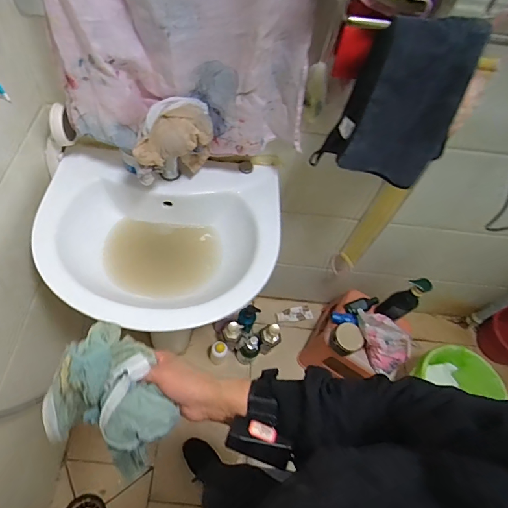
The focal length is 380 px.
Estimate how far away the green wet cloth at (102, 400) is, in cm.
45.4
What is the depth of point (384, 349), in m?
1.13
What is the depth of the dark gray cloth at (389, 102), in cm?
64.6
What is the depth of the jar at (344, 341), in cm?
121.3
